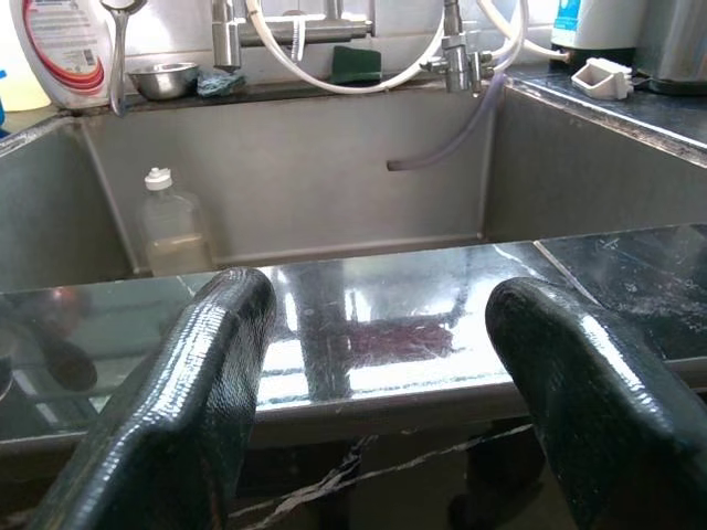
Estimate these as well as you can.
Please report the distance between the lens and point (548, 80).
Answer: 49.1 centimetres.
Would you say point (298, 150) sits under 20 centimetres away from the camera? Answer yes or no.
Answer: No.
What distance separates point (398, 222) from the camera?
Answer: 64.7 centimetres.
What's the distance to point (343, 192) from the camera position?
Answer: 61.5 centimetres.
So how far is point (343, 192) from point (298, 150)?
Answer: 8.3 centimetres.
Not the pixel distance, the real one: how far is point (398, 222) from point (358, 203)?
Answer: 6.6 centimetres.
What is the depth value of point (426, 115)?
Answer: 57.1 centimetres.
So how far is point (227, 477) from point (548, 80)?
Answer: 53.7 centimetres.
